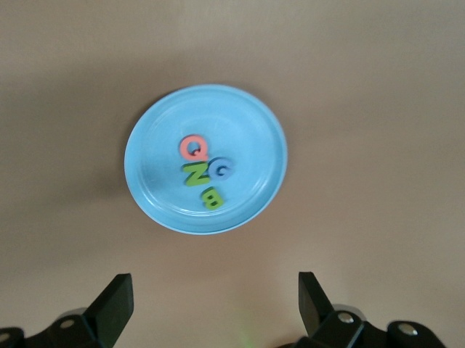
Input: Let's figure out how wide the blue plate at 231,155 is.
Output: 19.5 centimetres
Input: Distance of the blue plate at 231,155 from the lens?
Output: 36.4 centimetres
